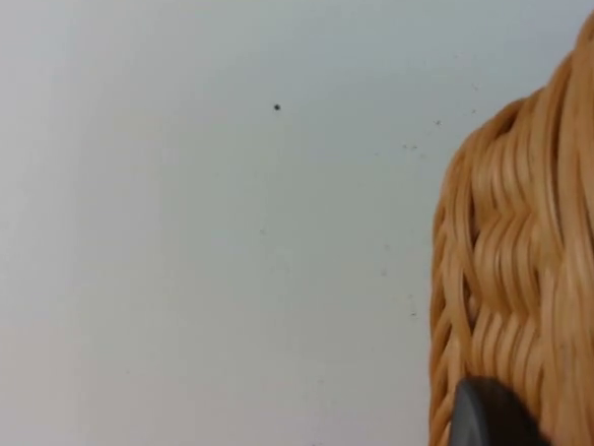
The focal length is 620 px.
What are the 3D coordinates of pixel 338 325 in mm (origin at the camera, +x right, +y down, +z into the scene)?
(18, 44, 265)

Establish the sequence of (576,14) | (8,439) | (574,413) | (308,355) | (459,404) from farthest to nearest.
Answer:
(576,14) → (308,355) → (8,439) → (459,404) → (574,413)

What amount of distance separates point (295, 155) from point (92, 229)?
0.09 metres

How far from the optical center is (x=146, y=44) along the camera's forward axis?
25.8 cm

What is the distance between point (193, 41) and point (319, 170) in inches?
2.98

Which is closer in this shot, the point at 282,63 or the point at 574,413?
the point at 574,413

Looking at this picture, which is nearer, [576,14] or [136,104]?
[136,104]

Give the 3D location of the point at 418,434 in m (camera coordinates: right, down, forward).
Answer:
(0.053, 0.092, 0.270)

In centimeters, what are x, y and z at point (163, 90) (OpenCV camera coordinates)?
(-5.4, -5.4, 25.7)

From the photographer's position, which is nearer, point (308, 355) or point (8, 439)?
point (8, 439)

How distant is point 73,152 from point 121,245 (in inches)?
1.57

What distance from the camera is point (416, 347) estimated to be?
10.81 inches

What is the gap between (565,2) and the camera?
1.097 feet

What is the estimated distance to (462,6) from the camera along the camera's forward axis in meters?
0.31

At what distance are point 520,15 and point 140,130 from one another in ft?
0.66

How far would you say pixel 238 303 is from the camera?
25.3 centimetres

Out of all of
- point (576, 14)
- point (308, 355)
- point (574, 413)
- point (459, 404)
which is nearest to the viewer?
point (574, 413)

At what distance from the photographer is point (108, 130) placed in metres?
0.25

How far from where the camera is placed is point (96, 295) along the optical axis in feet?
0.78

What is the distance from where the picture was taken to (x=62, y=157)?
9.48 inches

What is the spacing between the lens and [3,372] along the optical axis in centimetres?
22.2

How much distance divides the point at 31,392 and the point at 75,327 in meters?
0.03

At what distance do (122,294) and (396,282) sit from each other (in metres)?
0.12
